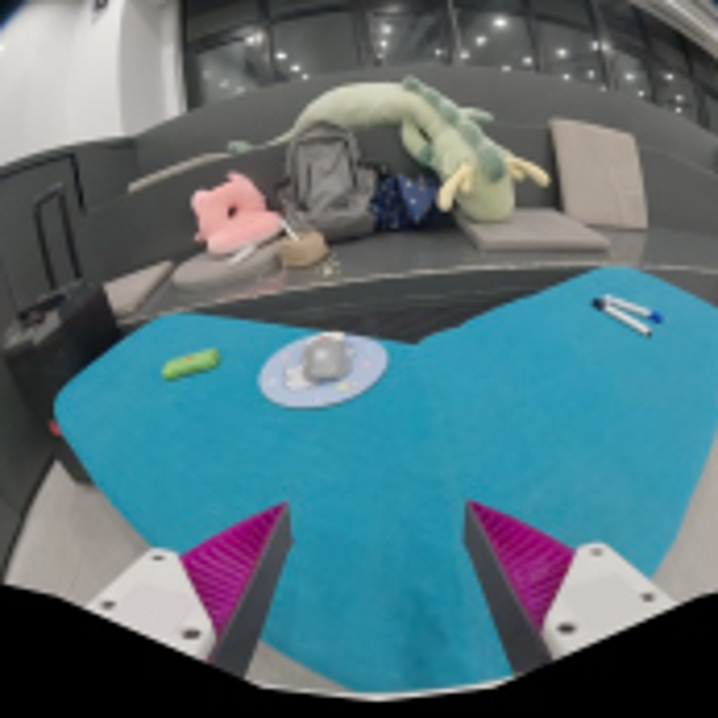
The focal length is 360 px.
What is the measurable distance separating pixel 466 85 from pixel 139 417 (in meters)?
2.030

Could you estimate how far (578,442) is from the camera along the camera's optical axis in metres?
0.360

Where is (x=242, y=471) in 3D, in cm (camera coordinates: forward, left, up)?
(40.6, 14.0, -13.2)

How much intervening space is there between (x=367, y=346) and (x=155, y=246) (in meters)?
1.285

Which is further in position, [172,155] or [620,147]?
[172,155]

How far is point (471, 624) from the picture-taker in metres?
0.223

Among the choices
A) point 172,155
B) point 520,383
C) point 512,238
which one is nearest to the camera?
point 520,383

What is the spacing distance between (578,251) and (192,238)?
144.1cm

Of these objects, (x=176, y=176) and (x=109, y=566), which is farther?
(x=176, y=176)

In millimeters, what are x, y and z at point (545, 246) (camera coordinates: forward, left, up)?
(933, -543, 336)

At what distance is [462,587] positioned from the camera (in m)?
0.254

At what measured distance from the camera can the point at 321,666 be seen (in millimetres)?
211

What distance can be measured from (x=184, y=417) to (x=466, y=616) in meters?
0.467

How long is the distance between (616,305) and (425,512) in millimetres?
600

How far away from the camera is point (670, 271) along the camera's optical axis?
0.796 m

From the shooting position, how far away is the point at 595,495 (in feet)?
0.973

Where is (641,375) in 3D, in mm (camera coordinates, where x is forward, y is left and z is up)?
(431, -429, -21)

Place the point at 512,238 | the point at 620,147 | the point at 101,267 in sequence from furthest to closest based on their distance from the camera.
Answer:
the point at 101,267, the point at 620,147, the point at 512,238

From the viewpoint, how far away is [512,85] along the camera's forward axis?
141.5 cm

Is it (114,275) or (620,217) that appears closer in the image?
(620,217)

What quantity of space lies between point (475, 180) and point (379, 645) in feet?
3.711

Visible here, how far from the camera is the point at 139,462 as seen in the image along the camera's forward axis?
0.434 meters

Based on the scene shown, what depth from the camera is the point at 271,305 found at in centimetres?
91.7
